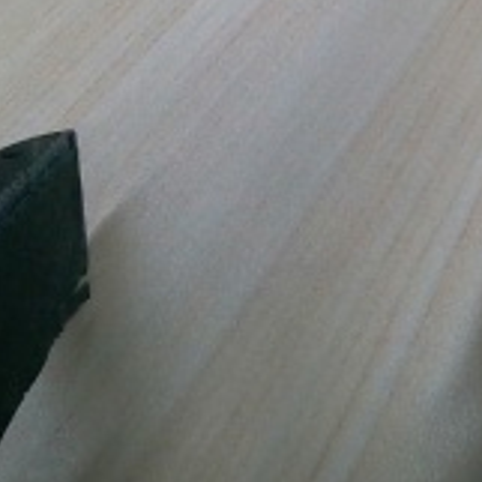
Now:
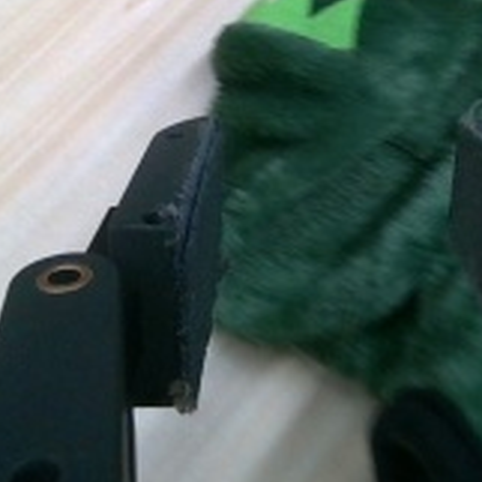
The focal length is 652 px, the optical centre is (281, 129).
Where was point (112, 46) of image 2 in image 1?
out of view
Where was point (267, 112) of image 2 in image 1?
out of view
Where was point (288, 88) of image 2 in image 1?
out of view
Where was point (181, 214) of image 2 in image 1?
on the gripper
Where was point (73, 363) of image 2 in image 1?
on the gripper
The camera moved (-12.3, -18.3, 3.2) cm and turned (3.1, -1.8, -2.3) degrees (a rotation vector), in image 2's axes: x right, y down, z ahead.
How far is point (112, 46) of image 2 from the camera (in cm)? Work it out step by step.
Match in image 1: out of view, so can't triangulate
Estimated depth: about 21.6 cm
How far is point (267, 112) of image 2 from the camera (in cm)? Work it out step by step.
Match in image 1: out of view, so can't triangulate
Estimated depth: about 16.9 cm
